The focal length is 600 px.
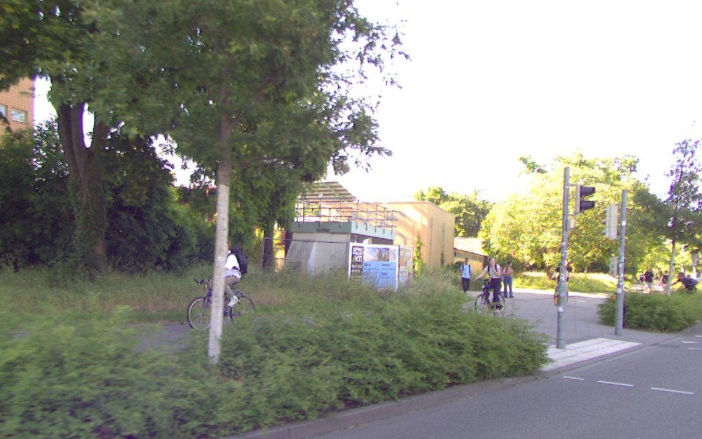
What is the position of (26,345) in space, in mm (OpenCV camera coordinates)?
(-2289, 848, 3980)

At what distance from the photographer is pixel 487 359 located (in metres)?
7.94

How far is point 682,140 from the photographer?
21120 millimetres

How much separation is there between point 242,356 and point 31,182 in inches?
667

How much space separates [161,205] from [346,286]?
30.4ft

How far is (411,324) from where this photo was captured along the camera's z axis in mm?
7687

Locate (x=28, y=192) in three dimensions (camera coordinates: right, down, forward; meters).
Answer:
(-10.76, -0.92, 19.17)

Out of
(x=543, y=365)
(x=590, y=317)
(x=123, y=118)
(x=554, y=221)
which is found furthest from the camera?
(x=554, y=221)

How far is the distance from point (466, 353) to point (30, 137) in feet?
64.0

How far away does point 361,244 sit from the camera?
21.6 meters

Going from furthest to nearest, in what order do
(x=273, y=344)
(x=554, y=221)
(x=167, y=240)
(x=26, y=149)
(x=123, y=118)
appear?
1. (x=554, y=221)
2. (x=167, y=240)
3. (x=26, y=149)
4. (x=273, y=344)
5. (x=123, y=118)

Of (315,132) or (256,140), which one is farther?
(315,132)

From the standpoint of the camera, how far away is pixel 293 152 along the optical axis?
596 cm

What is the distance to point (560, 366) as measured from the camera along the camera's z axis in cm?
992

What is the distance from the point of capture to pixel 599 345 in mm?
12965

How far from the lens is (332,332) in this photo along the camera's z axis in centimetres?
671

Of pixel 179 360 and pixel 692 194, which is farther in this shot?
pixel 692 194

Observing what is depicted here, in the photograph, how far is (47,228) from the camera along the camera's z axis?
20.1m

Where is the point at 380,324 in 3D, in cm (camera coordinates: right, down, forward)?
(33, 118, 709)

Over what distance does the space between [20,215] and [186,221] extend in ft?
21.5

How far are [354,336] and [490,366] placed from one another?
2030 millimetres

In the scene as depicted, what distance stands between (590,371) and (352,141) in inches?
238

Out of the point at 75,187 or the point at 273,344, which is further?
the point at 75,187
